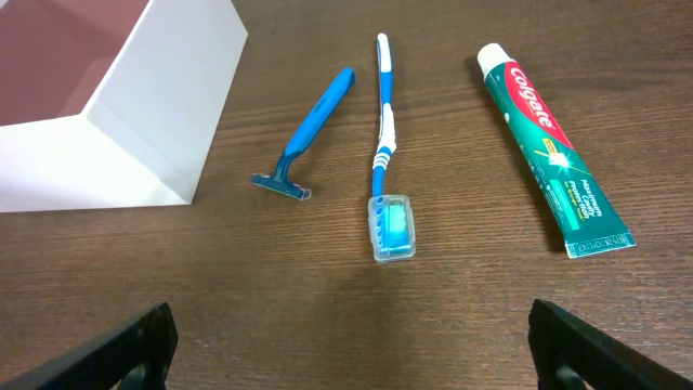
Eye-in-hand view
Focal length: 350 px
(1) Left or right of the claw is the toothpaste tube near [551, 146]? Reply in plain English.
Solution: Relative to my fingers, the toothpaste tube near [551, 146] is on my right.
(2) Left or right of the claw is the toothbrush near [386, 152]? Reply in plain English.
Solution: Relative to my fingers, the toothbrush near [386, 152] is on my right.
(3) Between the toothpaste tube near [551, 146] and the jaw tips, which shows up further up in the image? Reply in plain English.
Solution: The toothpaste tube near [551, 146] is further up in the image.
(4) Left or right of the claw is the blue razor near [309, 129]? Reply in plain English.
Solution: Relative to my fingers, the blue razor near [309, 129] is on my left.
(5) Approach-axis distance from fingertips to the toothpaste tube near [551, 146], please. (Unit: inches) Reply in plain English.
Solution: Ignoring sideways offset, the toothpaste tube near [551, 146] is ahead of the fingertips along the tool axis by 4.3 in.
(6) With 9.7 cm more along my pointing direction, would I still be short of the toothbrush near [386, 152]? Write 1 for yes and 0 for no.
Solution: 1
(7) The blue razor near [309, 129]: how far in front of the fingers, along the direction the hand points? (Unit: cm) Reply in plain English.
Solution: Along where the gripper points, the separation between its tips and the blue razor near [309, 129] is 16.2 cm.
